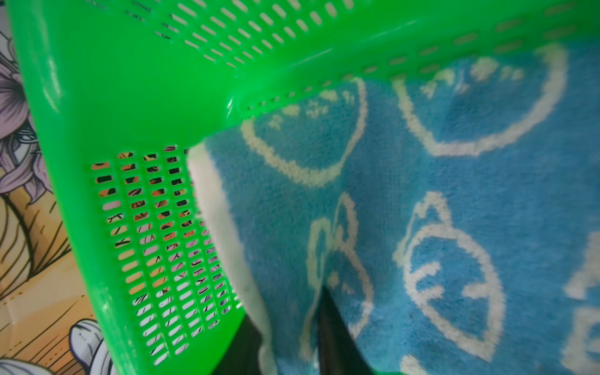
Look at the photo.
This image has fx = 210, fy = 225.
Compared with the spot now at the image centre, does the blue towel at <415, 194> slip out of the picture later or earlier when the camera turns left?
earlier
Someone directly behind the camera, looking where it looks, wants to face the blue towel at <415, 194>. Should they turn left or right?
right
